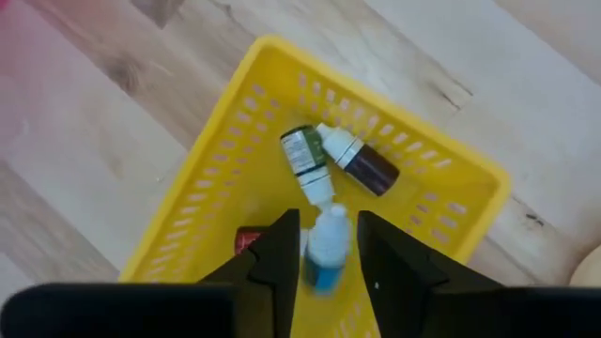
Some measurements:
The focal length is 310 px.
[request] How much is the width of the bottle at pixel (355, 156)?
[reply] 0.7 inches
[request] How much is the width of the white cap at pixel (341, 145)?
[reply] 0.6 inches
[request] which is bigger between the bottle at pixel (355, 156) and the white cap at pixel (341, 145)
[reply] the bottle
